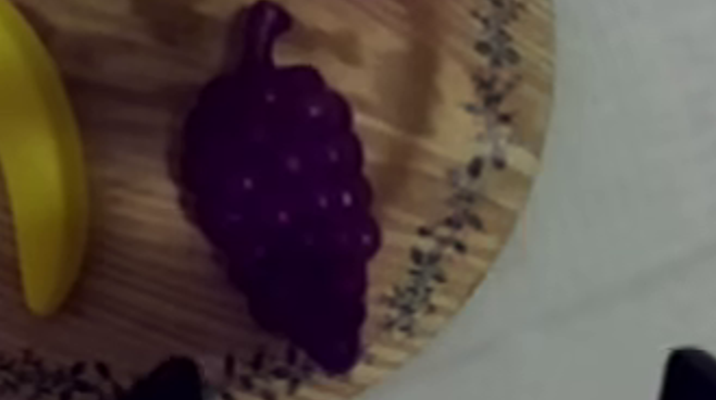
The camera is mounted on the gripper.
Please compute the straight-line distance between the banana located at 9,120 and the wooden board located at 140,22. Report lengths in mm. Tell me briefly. 70 mm
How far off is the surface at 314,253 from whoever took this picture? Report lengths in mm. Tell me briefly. About 298 mm.
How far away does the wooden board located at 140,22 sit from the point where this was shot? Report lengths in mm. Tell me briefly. About 325 mm from the camera.
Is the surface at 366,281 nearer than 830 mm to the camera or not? Yes
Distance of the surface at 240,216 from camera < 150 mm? No
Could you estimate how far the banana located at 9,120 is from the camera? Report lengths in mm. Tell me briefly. That's 285 mm.
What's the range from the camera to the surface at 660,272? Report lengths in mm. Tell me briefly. 372 mm, roughly.
